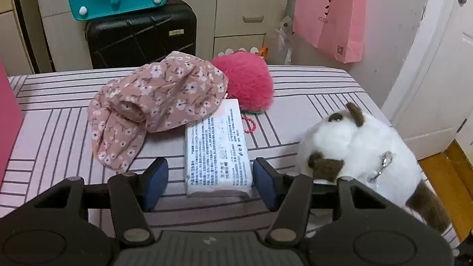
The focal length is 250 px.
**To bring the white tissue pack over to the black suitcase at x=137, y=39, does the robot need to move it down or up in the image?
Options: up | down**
up

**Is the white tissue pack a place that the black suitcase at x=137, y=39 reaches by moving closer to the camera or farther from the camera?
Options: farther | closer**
closer

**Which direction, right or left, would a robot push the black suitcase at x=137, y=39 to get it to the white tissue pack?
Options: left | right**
right

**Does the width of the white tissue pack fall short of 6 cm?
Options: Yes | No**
Yes

